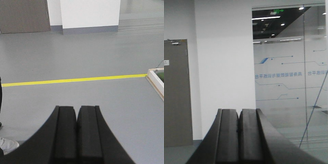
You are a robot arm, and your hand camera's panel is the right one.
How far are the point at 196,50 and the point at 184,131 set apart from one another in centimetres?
170.1

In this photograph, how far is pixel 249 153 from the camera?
77 mm

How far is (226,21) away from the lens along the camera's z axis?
3.164m

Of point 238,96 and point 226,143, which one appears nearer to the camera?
point 226,143

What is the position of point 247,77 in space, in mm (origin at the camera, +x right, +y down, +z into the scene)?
(29, -83, 3244)

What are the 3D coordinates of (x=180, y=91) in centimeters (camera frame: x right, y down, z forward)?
(-135.7, 18.9, 346.7)

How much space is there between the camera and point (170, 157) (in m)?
3.089

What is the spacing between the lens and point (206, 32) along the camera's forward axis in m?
3.182

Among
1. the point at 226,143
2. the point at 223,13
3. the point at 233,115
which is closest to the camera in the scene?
the point at 226,143

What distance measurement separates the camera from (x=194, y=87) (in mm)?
3469

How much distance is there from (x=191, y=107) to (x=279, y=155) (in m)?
3.643

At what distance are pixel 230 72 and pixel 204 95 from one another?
2.228 ft

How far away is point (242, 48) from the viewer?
3204 millimetres

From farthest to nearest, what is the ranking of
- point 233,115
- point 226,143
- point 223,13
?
1. point 223,13
2. point 233,115
3. point 226,143

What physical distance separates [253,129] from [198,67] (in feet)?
10.714

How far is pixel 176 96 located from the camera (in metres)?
3.469

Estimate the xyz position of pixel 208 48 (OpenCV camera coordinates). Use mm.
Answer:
(-716, -658, 3200)

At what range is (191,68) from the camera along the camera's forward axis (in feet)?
11.272

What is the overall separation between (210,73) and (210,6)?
1.271 meters

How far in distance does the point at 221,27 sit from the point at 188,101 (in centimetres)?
165.1

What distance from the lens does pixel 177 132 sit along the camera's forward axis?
3.508 metres
